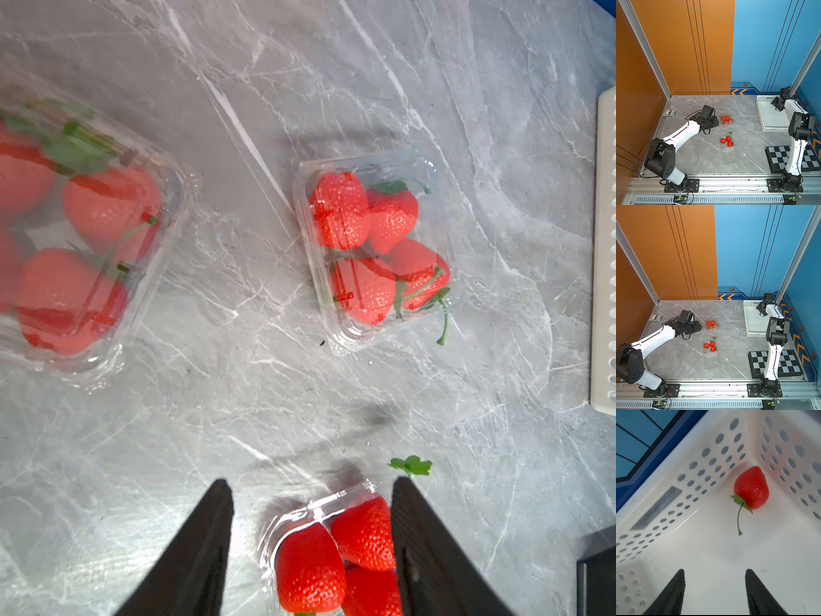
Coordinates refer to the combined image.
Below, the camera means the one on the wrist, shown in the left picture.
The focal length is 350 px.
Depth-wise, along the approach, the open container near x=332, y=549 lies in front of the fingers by 0.058 metres.
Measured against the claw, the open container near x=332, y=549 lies right.
